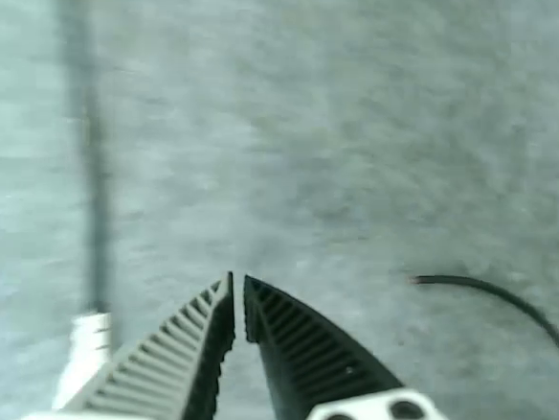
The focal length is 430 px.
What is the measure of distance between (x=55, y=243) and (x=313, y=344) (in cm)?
13.5

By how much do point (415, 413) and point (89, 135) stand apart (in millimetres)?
158

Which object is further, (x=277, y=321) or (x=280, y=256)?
(x=280, y=256)

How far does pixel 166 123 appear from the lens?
0.177m

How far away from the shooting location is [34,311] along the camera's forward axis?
0.186 meters

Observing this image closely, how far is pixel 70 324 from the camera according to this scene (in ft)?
0.612

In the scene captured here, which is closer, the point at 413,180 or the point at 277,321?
the point at 277,321

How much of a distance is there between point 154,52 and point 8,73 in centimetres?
6.0

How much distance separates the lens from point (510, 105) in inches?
6.90

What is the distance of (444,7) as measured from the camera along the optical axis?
171mm

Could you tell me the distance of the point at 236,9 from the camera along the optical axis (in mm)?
171

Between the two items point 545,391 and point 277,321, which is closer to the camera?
point 277,321

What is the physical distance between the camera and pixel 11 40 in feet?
0.565

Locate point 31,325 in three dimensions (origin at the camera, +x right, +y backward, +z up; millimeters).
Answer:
(-107, -187, -50)

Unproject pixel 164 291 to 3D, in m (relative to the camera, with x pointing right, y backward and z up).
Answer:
(-0.049, -0.184, -0.035)

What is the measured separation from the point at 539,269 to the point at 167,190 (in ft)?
0.516

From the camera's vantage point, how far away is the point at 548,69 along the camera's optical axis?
17.3 cm

